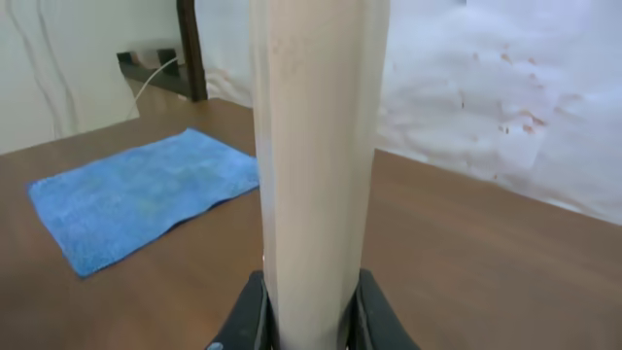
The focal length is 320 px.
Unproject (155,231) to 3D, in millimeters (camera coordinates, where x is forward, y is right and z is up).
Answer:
(414, -200, -71)

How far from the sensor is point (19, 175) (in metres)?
0.56

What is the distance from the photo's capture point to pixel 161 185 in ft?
1.68

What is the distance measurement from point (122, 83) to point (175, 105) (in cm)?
58.0

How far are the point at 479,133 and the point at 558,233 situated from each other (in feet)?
0.55

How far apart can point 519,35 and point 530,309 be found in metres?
0.33

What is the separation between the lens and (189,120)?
0.78 m

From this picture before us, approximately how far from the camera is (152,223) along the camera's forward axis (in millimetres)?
429

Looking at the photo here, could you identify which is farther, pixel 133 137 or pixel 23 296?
pixel 133 137

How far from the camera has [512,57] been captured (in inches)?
16.29

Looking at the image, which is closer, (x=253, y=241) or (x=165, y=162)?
(x=253, y=241)

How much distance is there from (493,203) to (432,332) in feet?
0.79

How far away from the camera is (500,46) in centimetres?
41.9

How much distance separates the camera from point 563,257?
0.35m

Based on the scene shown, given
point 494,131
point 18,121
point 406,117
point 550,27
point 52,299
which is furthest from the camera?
point 18,121

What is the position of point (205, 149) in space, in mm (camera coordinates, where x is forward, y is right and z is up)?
(621, -202, 55)

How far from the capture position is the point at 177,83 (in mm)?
1086
